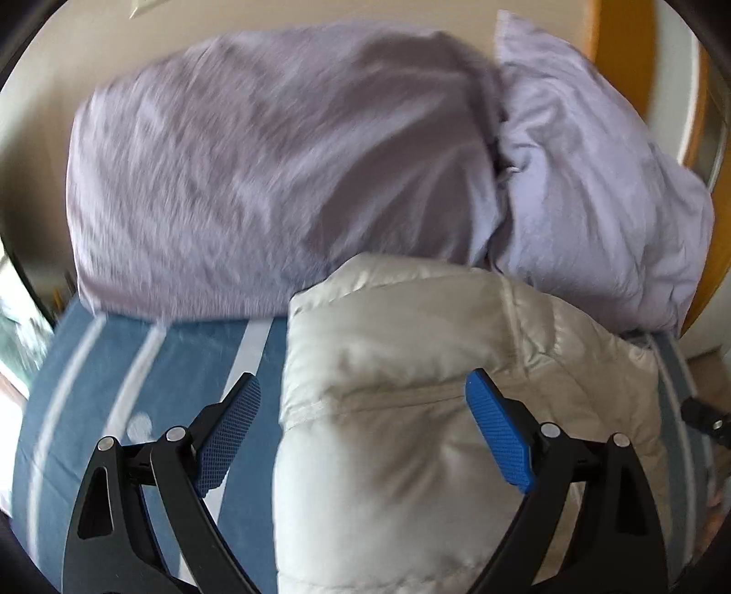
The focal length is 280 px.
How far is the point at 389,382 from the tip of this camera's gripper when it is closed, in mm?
15

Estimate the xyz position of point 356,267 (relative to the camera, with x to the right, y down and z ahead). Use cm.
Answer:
(-0.5, -1.9, 18.8)

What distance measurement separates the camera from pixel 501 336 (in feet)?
0.49

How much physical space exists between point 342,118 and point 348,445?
0.25 m

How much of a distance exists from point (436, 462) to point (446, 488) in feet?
0.04

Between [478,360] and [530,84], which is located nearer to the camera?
[478,360]

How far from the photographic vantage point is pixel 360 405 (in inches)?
4.95

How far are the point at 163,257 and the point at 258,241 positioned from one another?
127mm

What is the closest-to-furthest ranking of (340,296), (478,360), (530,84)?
(478,360), (340,296), (530,84)

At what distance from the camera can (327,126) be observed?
8.55 inches

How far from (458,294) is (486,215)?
176 millimetres

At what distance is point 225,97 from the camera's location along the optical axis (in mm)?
189

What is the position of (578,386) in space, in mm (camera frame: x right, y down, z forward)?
(129, 55, 125)

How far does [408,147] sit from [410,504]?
276 mm

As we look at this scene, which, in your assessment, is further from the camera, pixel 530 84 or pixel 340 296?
pixel 530 84

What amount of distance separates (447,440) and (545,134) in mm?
329

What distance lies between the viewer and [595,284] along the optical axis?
0.28 meters

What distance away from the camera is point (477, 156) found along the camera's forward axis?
0.892 ft

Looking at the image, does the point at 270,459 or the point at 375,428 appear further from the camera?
the point at 270,459

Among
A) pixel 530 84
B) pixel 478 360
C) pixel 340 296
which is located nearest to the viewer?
pixel 478 360

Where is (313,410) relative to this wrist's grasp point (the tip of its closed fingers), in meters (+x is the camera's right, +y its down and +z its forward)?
(-0.026, 0.024, 0.003)

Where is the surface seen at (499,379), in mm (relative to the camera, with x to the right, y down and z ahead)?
(73, 45, 135)

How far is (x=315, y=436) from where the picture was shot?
0.12 metres

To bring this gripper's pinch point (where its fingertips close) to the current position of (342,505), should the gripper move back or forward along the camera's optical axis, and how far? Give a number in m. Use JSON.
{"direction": "back", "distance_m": 0.034}

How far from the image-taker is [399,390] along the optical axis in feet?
0.42

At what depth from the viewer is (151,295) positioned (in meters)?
0.28

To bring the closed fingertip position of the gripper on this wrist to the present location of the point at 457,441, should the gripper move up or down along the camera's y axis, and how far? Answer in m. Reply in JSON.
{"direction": "down", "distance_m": 0.032}
